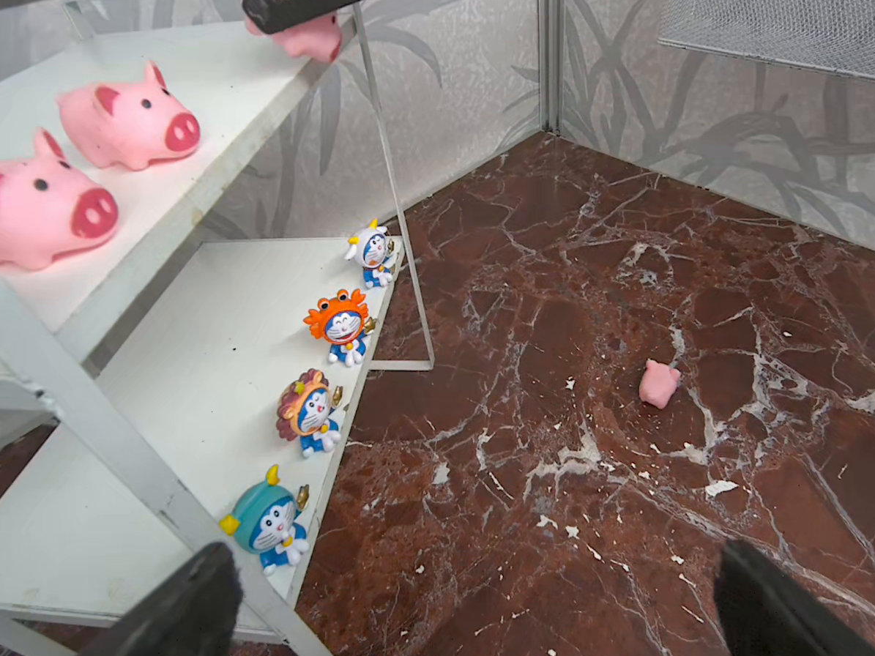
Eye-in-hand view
Operator: Looking down the gripper's axis, how far ahead of the tips is the pig at 19,212?
Robot: About 2.8 inches.
Operator: What lateral correction lines the TCP up with the pig at 19,212?
Robot: Left 4.9 inches.
Operator: up/down in my cam frame to face the pig at 19,212
Robot: Up.
